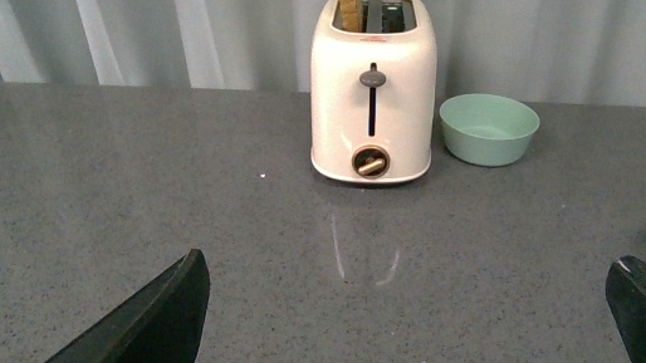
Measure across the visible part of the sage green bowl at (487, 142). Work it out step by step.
Physical span ≈ 11.4 cm
Edges: (443, 130), (536, 130)
Apparent span = 536 − 443 = 93 px
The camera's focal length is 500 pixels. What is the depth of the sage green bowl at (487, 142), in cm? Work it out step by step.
Depth = focal length × physical span / apparent span = 500 × 11.4 / 93 = 61.3 cm
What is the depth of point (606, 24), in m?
0.70
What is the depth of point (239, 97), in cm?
77.0
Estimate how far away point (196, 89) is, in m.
0.80
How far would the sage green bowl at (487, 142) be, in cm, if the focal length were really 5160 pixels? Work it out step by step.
Depth = focal length × physical span / apparent span = 5160 × 11.4 / 93 = 632.5 cm
